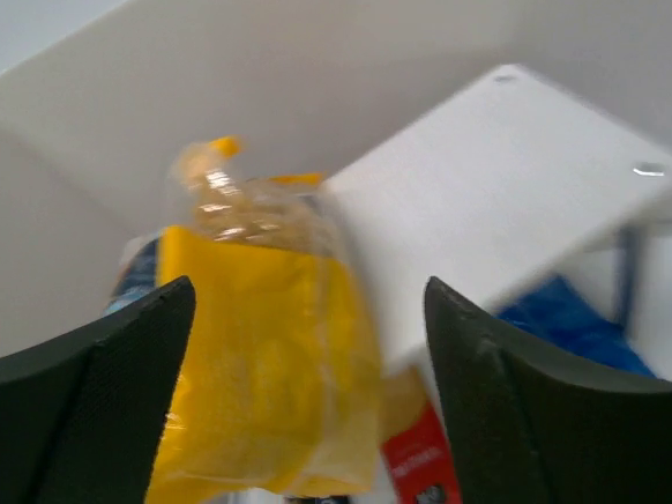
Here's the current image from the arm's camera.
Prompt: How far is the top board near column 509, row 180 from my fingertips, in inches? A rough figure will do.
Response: 11

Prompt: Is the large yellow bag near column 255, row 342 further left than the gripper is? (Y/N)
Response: Y

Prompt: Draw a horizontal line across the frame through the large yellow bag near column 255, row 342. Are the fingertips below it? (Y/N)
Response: N

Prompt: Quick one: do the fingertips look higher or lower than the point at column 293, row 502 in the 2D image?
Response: higher

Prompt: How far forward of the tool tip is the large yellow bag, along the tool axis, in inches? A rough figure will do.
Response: 1

